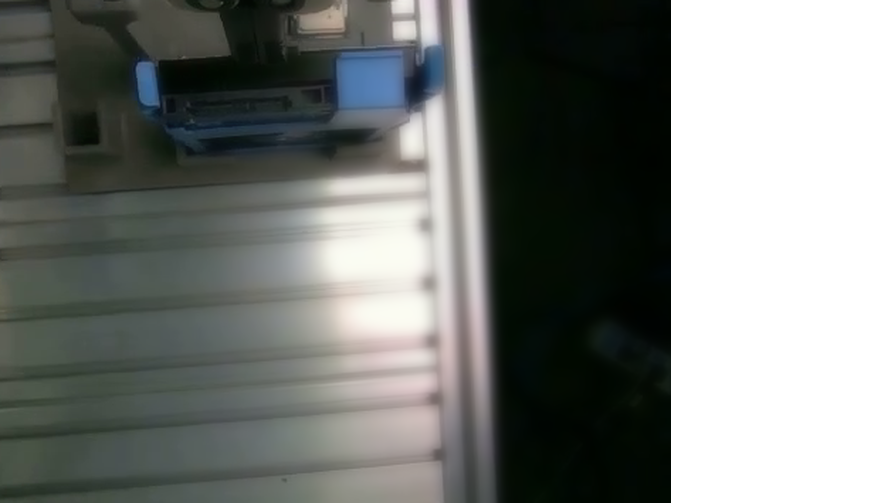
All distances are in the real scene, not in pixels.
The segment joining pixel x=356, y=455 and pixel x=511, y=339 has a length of ninety-five centimetres.
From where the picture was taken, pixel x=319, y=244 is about thirty-seven centimetres away.
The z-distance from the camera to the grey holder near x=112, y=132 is thirty-two centimetres.
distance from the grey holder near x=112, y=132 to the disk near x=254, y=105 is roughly fifteen centimetres
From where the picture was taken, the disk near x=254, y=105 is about twenty-two centimetres away.
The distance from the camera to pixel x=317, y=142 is thirty-three centimetres.
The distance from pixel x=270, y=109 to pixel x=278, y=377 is twenty-one centimetres.
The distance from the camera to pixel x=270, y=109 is twenty-two centimetres.
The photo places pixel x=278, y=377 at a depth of thirty-seven centimetres.
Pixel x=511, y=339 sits one hundred twenty-six centimetres from the camera.
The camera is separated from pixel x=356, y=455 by thirty-eight centimetres.
